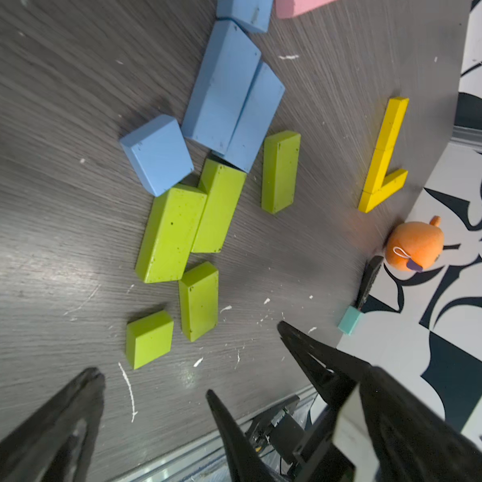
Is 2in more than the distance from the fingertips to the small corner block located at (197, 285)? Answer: no
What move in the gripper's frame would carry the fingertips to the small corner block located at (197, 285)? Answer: 0.9in left; 1.5in down; 4.1in forward
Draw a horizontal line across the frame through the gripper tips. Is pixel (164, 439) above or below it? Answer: below
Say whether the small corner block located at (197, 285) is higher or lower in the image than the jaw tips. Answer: higher
